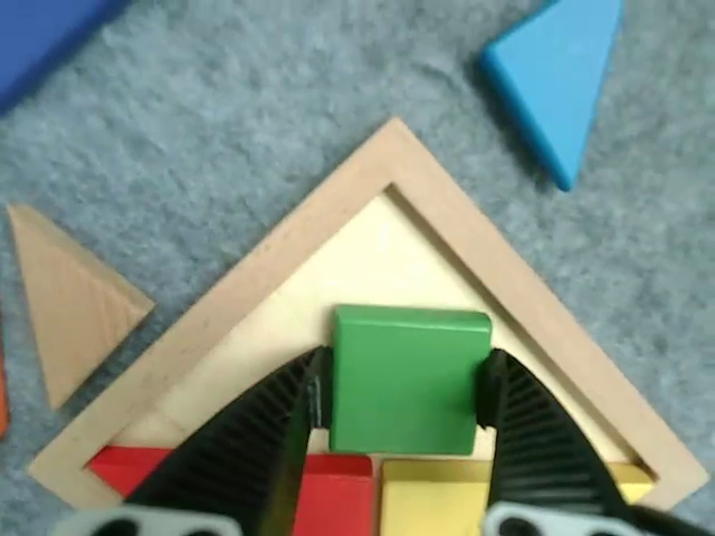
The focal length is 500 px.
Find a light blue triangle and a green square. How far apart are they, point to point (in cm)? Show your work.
Light blue triangle: at (559, 84), depth ≈ 9.9 cm
Green square: at (412, 336), depth ≈ 11.1 cm
Difference in the image plane ≈ 5.8 cm
Depth difference = 11.1 - 9.9 = 1.2 cm
Total distance = √(difference in the image plane² + depth difference²) = √(5.8² + 1.2²) = 5.9 cm
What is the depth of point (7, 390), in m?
0.124
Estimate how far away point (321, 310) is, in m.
0.118
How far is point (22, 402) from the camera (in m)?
0.126
